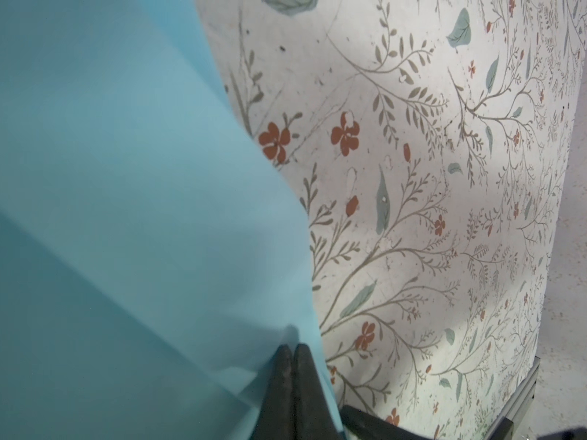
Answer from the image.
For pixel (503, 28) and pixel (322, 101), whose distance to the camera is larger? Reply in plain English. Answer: Pixel (503, 28) is the more distant one.
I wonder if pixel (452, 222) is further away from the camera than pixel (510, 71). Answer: no
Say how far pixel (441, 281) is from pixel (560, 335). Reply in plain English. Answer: My estimate is 51.3 cm.
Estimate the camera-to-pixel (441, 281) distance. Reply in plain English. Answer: That's 17.9 cm.
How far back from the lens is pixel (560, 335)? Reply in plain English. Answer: Approximately 46.6 cm.
